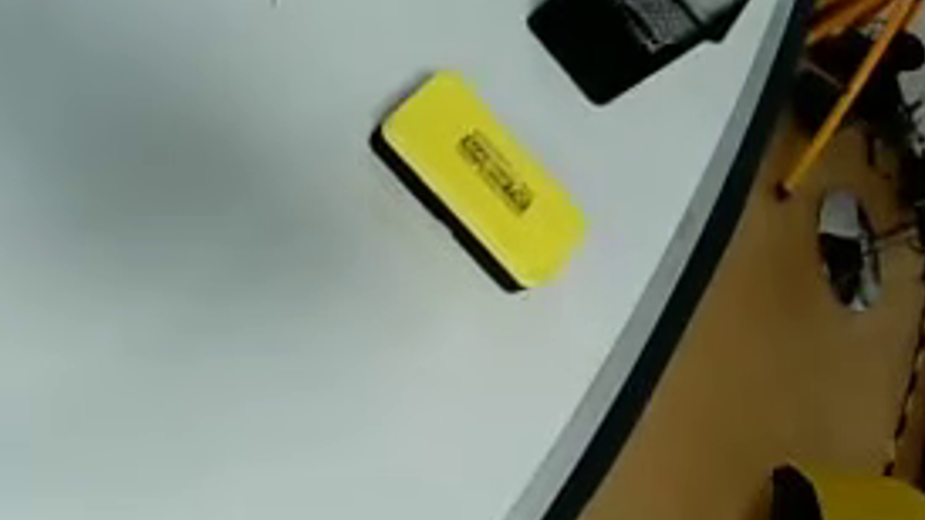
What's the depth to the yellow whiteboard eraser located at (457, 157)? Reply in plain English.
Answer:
The range from the camera to the yellow whiteboard eraser located at (457, 157) is 331 mm.
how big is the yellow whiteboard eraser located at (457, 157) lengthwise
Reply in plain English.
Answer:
The maximum extent of the yellow whiteboard eraser located at (457, 157) is roughly 107 mm.
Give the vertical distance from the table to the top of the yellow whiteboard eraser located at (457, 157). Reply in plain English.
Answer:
Measured up from the table, the highest point of the yellow whiteboard eraser located at (457, 157) is at 26 mm.
